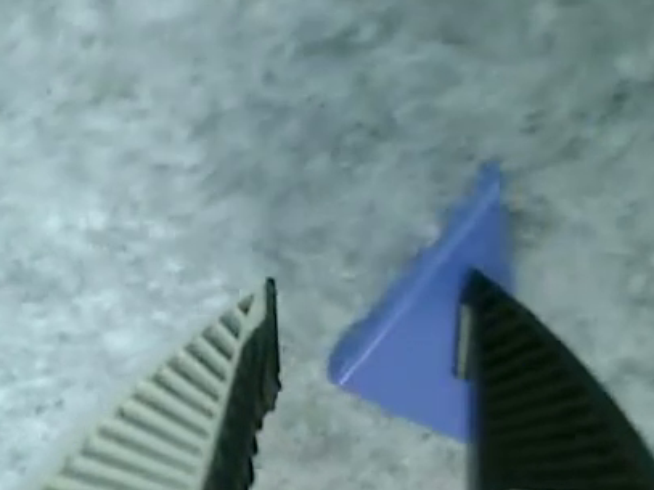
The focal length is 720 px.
Estimate the true distance between the surface at (x=503, y=63) and the surface at (x=166, y=384).
a. 1.3 in b. 2.7 in
=> b. 2.7 in
Estimate the distance from the camera to the surface at (x=503, y=63).
a. 3.0 in b. 6.0 in c. 2.1 in d. 4.2 in
=> d. 4.2 in
depth of the surface at (x=320, y=111)
a. 4.4 in b. 9.2 in
=> a. 4.4 in
